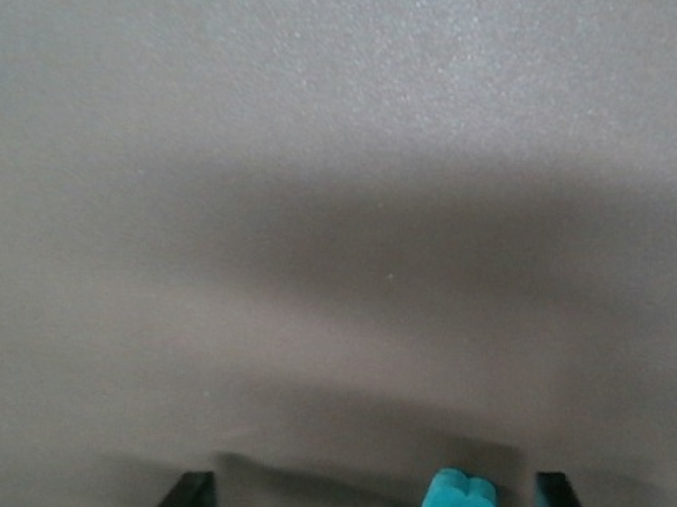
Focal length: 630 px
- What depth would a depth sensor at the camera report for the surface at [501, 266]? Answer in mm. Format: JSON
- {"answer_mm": 143}
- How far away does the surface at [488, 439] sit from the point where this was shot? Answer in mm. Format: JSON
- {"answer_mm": 151}
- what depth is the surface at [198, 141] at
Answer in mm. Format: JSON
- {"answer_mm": 150}
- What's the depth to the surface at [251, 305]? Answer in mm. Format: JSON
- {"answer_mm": 155}
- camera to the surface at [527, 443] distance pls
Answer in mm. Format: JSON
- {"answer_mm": 150}
